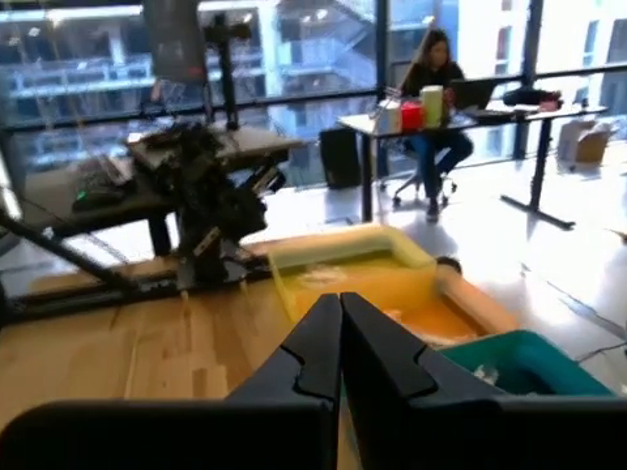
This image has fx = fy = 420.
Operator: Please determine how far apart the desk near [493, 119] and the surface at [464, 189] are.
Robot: 1.24 metres
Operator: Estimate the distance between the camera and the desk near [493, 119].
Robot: 2.53 metres
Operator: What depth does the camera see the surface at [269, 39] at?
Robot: 3.37 metres
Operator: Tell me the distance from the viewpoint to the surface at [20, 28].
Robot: 2.91 metres
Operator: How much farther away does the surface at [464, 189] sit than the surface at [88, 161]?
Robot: 2.28 metres
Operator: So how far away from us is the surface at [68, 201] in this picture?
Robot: 1.10 metres
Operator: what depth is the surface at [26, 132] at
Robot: 3.14 metres
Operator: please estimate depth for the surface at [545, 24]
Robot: 3.92 metres
